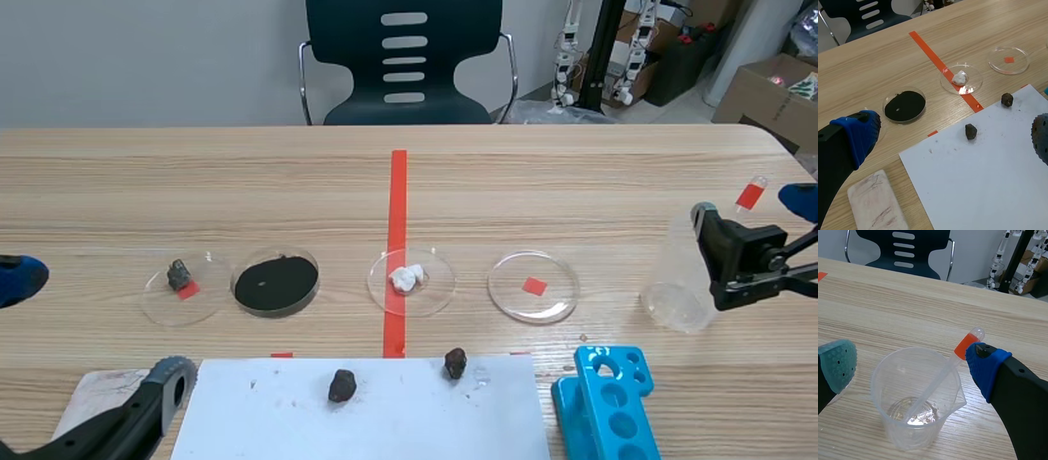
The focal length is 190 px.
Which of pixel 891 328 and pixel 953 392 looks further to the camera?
pixel 891 328

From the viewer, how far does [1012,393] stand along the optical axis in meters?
0.088

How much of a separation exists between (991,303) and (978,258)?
1327 mm

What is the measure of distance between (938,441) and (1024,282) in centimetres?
172.4

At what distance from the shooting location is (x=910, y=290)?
1.324 feet

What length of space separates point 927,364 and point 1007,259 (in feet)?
5.430

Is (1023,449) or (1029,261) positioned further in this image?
(1029,261)

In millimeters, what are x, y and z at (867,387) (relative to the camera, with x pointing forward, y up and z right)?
(247, -57, -88)

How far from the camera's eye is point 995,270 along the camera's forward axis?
5.080 feet

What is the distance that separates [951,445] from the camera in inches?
8.45

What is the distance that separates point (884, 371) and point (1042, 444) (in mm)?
135

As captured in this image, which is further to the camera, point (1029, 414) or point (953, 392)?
point (953, 392)

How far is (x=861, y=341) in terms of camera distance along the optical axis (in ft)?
0.973

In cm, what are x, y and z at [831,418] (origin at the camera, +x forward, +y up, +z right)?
(21.7, -8.7, -11.9)

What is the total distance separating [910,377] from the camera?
0.716ft

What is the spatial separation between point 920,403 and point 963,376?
77 millimetres

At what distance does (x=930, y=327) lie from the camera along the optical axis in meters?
0.336

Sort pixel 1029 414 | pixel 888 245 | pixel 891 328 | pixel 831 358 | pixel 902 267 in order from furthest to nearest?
pixel 902 267 > pixel 888 245 > pixel 891 328 > pixel 831 358 > pixel 1029 414

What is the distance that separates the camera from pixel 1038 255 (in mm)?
1492

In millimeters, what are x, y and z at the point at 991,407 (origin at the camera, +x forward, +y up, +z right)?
(251, -83, 78)

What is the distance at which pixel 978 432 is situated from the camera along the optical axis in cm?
22.9

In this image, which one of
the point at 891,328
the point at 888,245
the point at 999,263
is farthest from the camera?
the point at 999,263

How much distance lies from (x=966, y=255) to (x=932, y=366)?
1497mm
